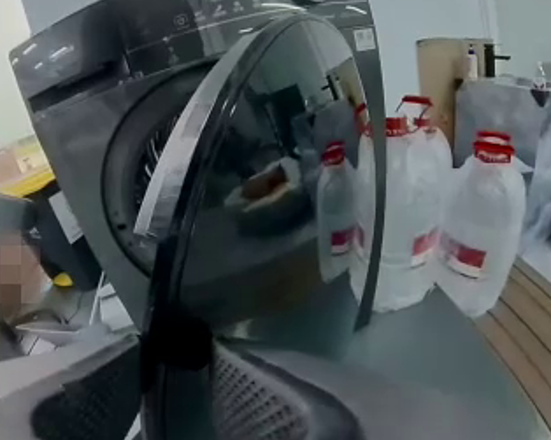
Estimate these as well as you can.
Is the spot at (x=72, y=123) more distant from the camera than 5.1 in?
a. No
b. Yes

b

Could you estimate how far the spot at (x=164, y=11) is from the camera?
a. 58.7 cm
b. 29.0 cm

b

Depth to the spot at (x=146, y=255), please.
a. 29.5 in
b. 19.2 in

b

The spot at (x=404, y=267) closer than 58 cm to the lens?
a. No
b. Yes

a

